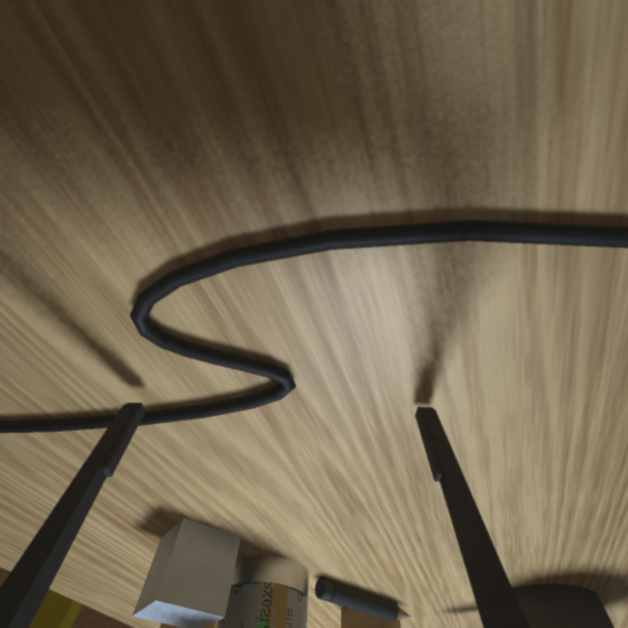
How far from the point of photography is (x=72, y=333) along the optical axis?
124mm

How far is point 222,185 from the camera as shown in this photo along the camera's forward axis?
9.1cm

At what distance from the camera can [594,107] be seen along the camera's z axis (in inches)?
3.02

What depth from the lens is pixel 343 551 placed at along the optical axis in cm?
22.6

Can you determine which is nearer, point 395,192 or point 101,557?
point 395,192

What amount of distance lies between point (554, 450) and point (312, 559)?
17.6 centimetres

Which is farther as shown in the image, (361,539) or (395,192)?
(361,539)

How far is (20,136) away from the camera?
0.282ft

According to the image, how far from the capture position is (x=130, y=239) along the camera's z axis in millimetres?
101

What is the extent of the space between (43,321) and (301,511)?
16.2cm

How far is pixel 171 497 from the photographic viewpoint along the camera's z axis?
194mm

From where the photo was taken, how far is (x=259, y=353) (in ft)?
0.412

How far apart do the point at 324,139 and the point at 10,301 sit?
118 mm

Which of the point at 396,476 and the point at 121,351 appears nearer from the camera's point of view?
the point at 121,351

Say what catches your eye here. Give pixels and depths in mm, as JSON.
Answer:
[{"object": "marker", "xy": [358, 600], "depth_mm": 255}, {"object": "cube", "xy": [190, 576], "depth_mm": 191}]

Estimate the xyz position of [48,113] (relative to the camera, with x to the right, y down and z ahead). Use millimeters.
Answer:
(-65, -49, 83)

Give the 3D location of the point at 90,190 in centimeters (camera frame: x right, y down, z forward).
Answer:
(-6.1, -3.4, 9.3)

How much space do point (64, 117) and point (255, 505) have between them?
195mm
